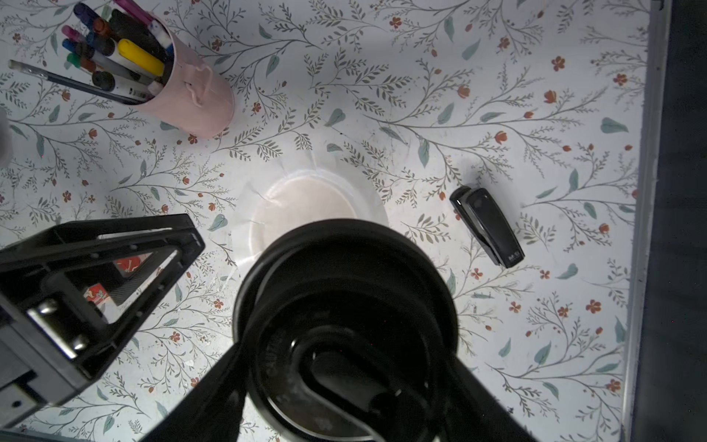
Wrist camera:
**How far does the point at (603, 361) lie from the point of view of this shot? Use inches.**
12.6 in

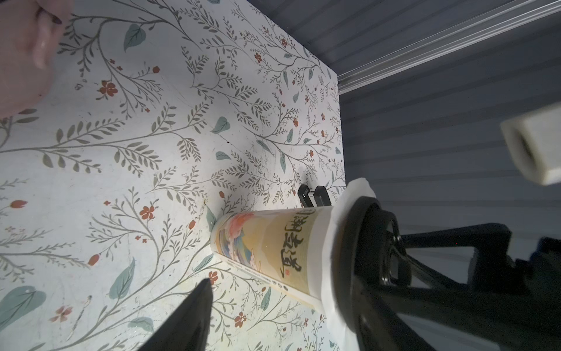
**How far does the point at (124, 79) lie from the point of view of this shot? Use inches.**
7.5 in

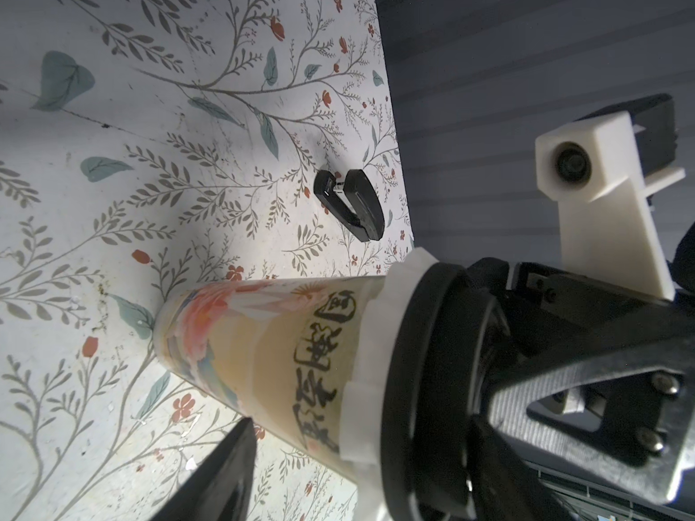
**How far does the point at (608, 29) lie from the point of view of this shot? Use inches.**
13.4 in

